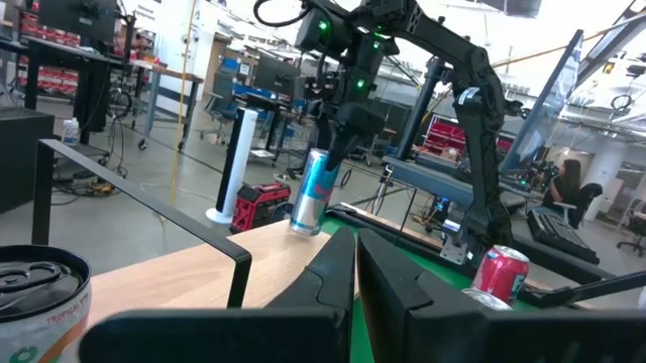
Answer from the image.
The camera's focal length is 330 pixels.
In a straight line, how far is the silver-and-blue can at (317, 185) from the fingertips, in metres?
Approx. 0.398 m.

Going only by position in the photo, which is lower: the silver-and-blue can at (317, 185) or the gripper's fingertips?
The gripper's fingertips.

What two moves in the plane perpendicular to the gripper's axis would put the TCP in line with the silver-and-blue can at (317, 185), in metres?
Left: 0.025 m; down: 0.118 m.

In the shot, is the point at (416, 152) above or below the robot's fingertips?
Above.

